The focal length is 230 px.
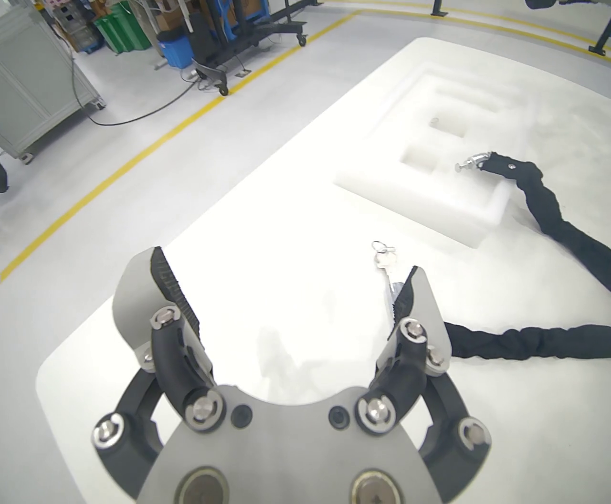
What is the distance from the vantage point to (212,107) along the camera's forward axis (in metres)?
1.71

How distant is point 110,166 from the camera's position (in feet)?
5.04

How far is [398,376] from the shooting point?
69 mm

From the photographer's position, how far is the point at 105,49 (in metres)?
3.29

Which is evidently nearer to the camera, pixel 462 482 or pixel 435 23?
pixel 462 482

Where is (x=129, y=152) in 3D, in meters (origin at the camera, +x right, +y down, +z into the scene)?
(-1.164, -0.749, 1.585)

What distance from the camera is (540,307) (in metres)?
0.22

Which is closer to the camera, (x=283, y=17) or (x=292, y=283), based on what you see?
(x=292, y=283)

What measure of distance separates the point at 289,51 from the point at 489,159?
253.4 centimetres

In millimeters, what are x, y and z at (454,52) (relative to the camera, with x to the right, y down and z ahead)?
(370, -463, 477)

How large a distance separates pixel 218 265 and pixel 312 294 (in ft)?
0.41

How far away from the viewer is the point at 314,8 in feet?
8.66

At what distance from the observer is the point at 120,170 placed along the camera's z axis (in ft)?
4.88

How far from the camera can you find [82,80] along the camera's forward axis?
1887 millimetres

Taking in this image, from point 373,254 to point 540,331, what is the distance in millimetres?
171

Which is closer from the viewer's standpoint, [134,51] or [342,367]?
[342,367]

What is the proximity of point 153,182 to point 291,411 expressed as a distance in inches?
64.07
